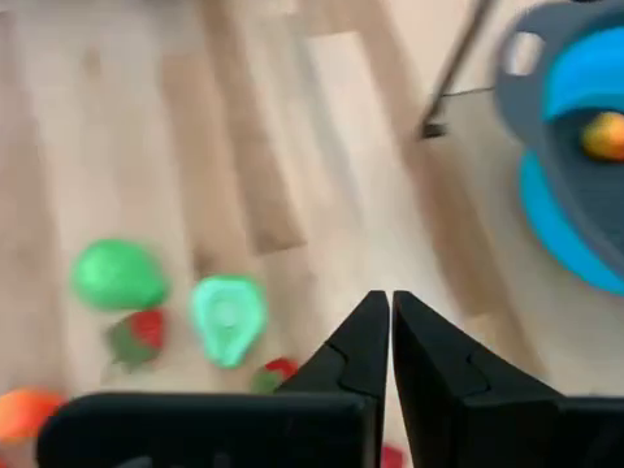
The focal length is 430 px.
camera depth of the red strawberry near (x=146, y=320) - 0.27 m.
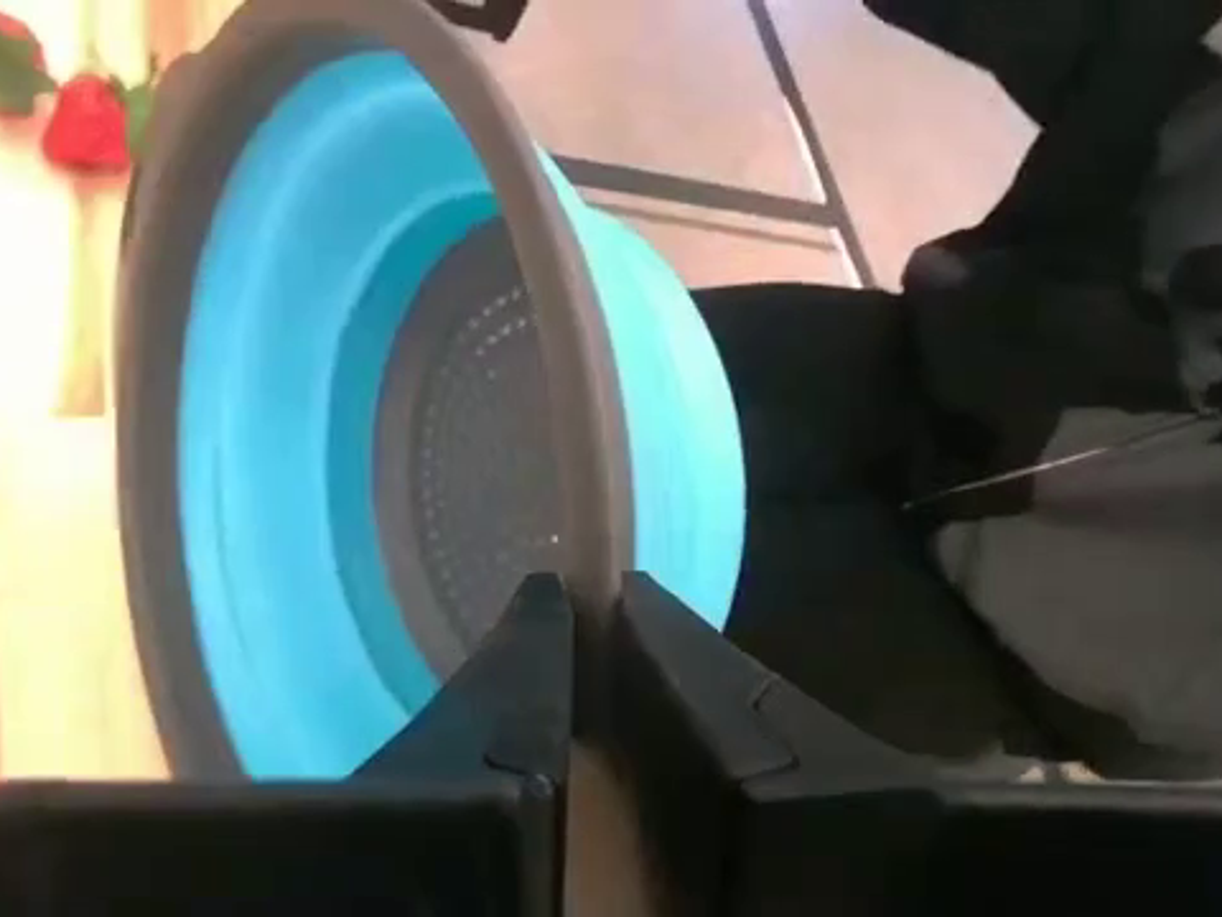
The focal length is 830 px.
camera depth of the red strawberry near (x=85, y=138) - 0.29 m.
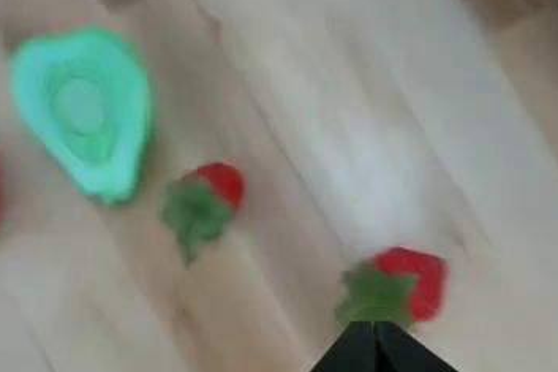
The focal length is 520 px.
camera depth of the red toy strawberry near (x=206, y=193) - 0.19 m.
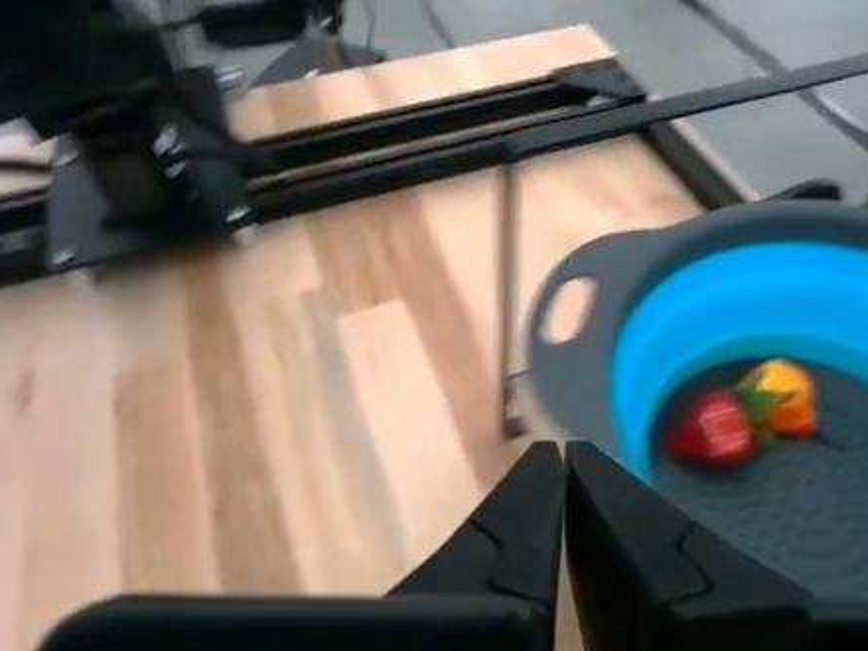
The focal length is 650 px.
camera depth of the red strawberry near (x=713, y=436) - 0.27 m.
